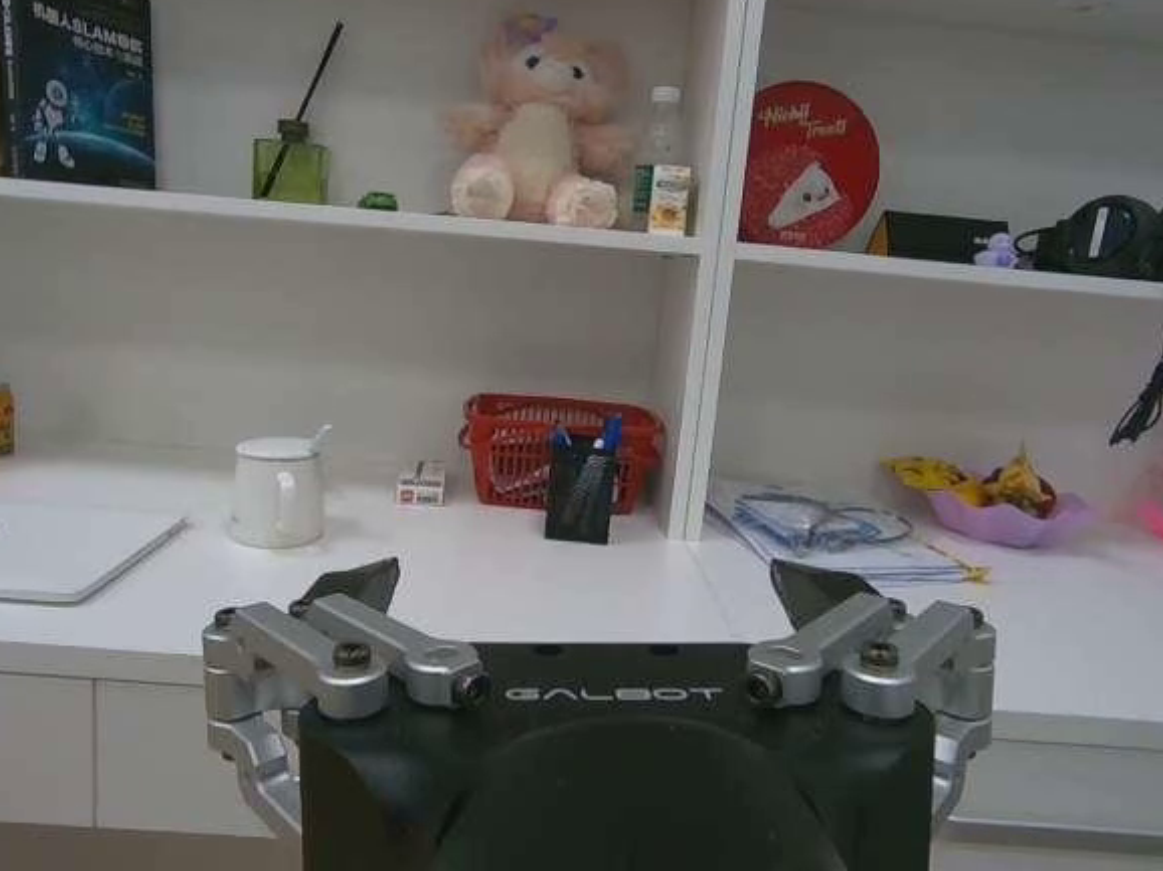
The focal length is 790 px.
measured distance the mug located at x=280, y=491 to the laptop located at x=25, y=550 (cm) = 22.4
measured distance the shallow purple dish located at x=1001, y=509 to the blue pen located at x=606, y=435 (cm) = 50.8
breadth of the mug located at x=280, y=491 (cm) = 8.8
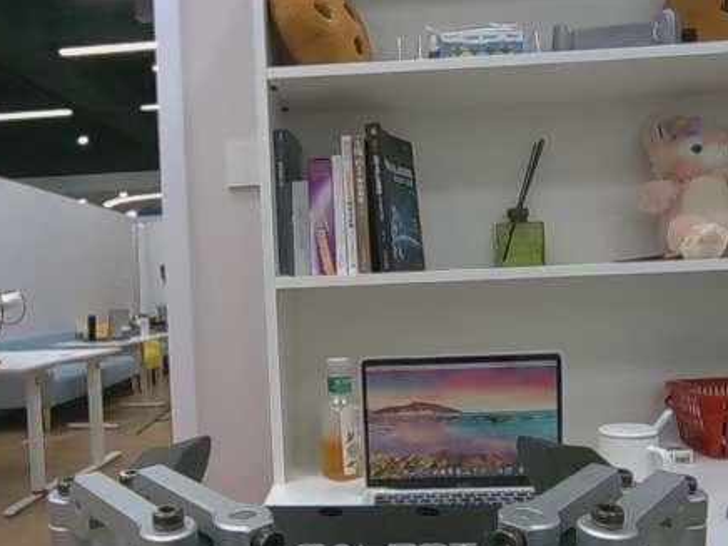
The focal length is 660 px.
breadth of the open silver laptop located at x=463, y=419 (cm) = 20.2
